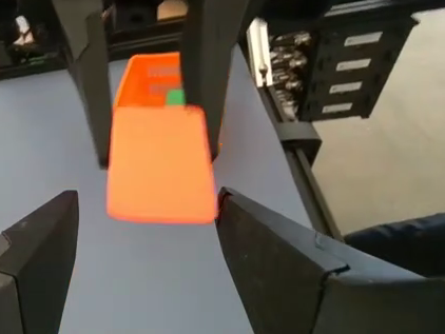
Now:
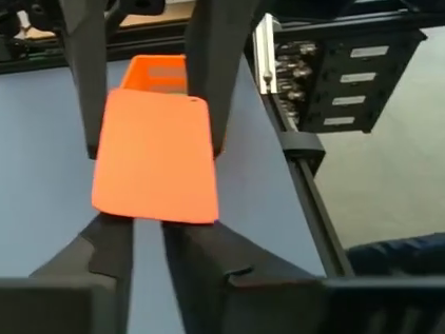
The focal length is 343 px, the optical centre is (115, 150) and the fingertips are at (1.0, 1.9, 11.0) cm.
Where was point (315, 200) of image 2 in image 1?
[313, 189]
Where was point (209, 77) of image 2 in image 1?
[203, 82]
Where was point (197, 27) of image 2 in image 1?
[189, 40]
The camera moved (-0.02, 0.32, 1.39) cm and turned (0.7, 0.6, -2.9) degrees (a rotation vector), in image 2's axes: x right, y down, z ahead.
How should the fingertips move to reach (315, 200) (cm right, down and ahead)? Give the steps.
In image 1: (313, 189)
Lens distortion: small
With the camera's turn undone = (313, 189) rotated by (-0.7, -0.6, 2.9) degrees = (306, 203)
Shift in x = 306 - 315 = -9 px, too small to triangulate
Depth by eye ≈ 31.3 cm
Right of the camera ≈ 18.5 cm
Down from the camera ≈ 4.6 cm
From the fingertips = (right, down, depth) - fingertips = (18.5, 4.6, 31.3) - (1.0, 1.9, 11.0) = (17.5, 2.7, 20.3) cm
Is that point where the fingertips would close? no
